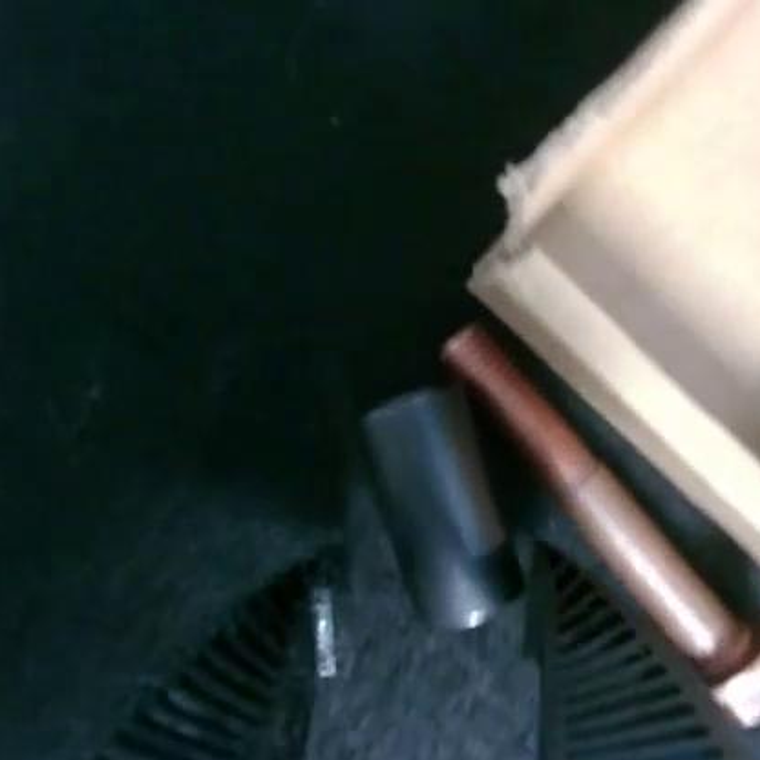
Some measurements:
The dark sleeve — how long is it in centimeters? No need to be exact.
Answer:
4
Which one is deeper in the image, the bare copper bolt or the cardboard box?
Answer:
bare copper bolt
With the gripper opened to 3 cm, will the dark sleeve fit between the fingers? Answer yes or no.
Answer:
Yes
